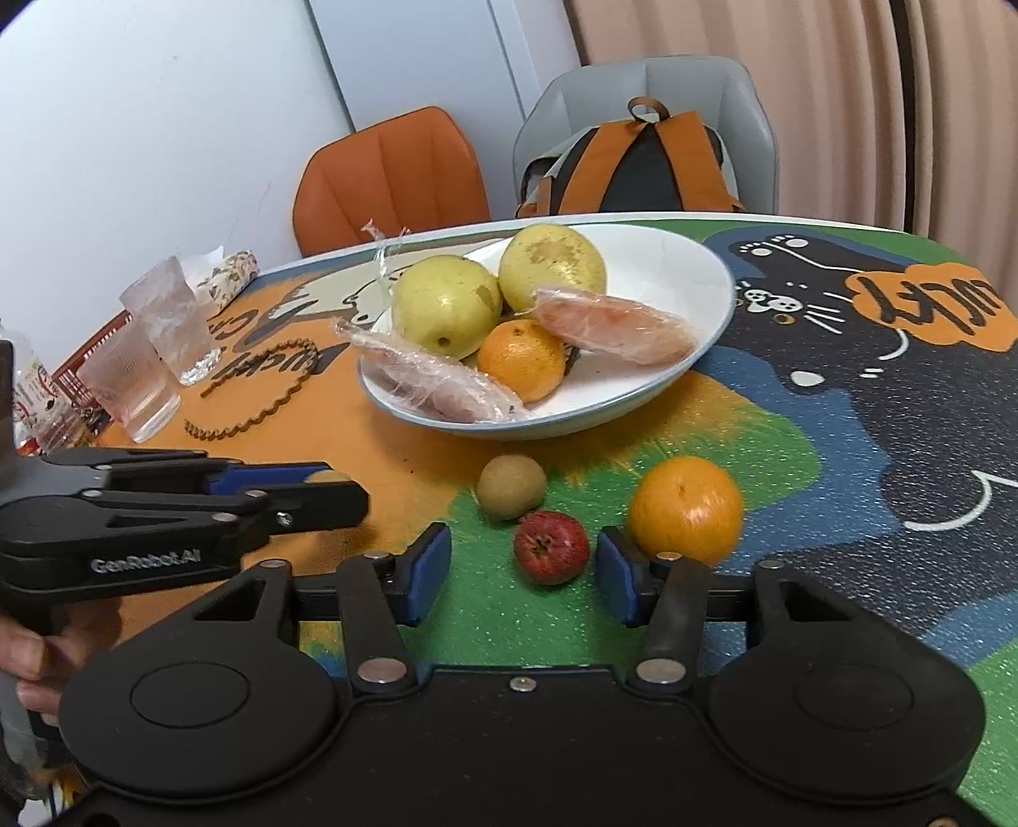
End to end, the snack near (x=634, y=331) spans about 7.6 cm.
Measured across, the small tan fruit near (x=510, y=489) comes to 2.8 cm.
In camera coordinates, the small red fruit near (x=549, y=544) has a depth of 15.6 cm.
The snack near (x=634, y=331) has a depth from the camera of 20.6 cm.
